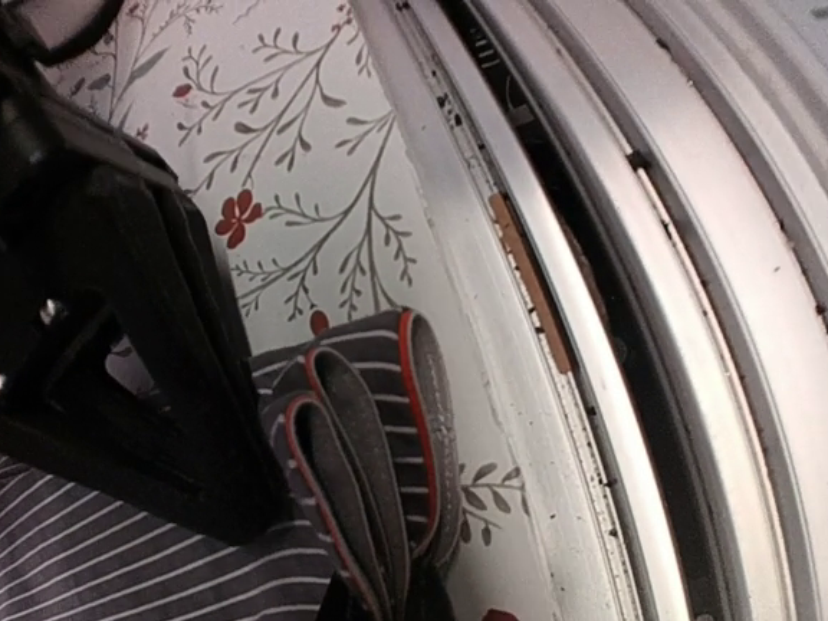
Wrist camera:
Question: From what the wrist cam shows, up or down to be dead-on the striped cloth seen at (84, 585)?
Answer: Down.

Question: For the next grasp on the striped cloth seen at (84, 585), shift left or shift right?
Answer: Left.

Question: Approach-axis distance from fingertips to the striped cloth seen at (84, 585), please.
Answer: 0.026 meters.

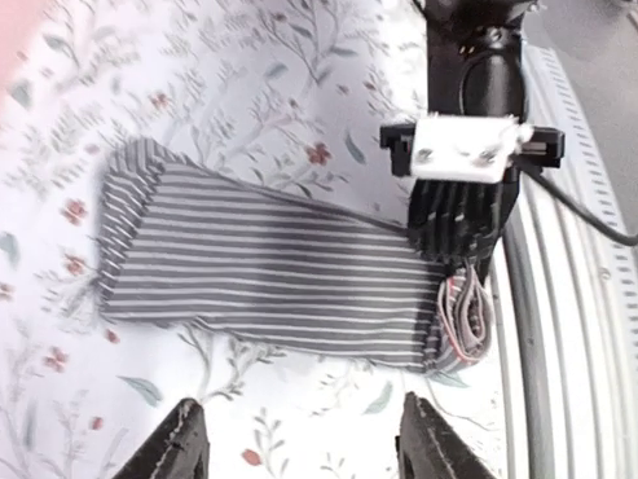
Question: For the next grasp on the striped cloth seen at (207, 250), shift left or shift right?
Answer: Left.

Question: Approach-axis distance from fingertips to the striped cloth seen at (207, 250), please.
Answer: 0.157 meters.

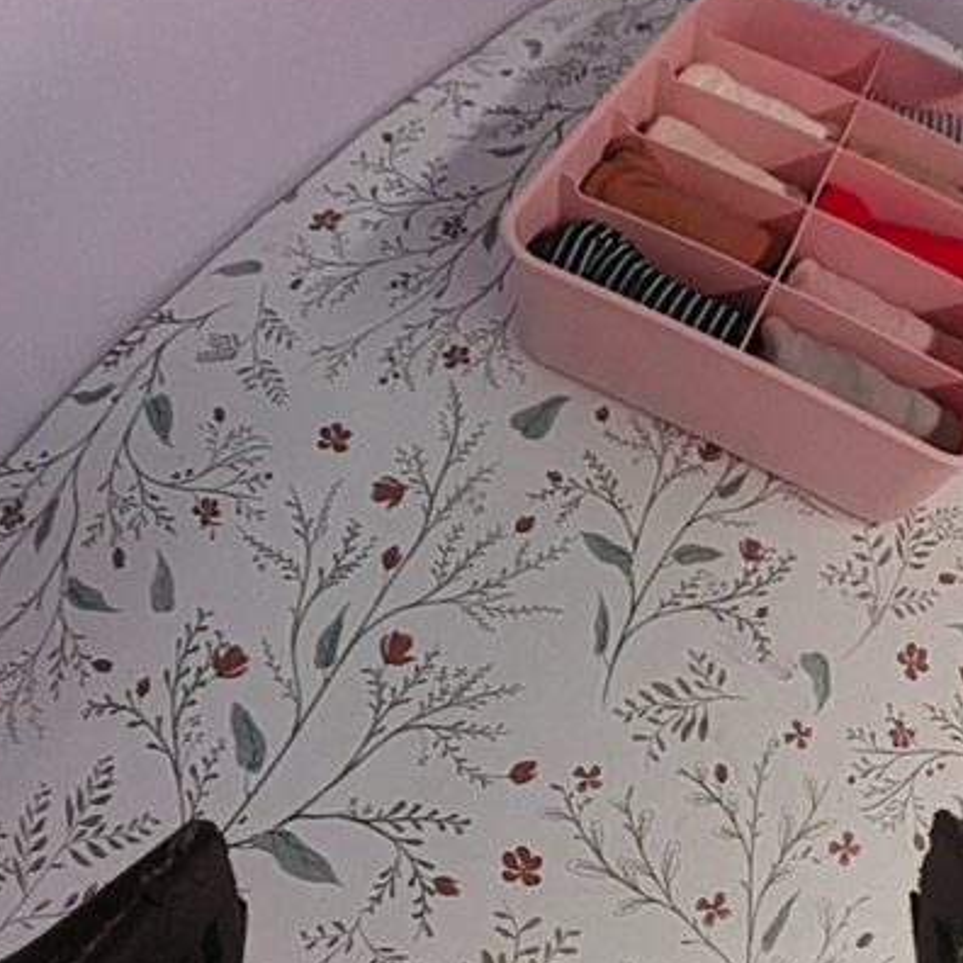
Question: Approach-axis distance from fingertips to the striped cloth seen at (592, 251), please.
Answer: 0.310 meters.

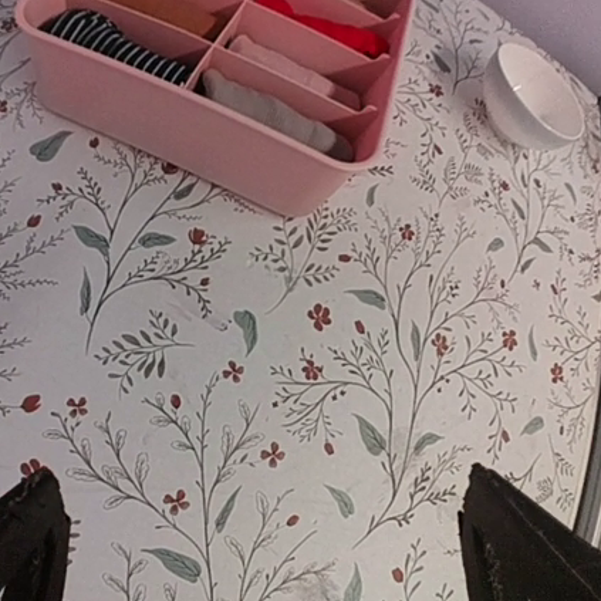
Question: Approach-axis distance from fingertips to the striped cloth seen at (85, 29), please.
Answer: 0.242 meters.

